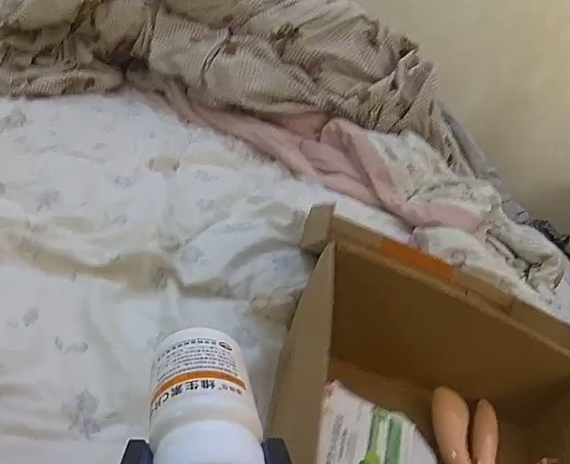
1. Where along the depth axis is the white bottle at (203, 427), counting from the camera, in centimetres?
9.6
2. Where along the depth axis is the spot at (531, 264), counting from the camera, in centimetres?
65.0
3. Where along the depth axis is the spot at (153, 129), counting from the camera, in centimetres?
62.5
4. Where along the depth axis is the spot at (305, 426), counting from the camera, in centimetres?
17.8
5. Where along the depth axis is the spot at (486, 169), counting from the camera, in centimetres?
97.4
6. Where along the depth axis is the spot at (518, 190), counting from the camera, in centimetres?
102.4
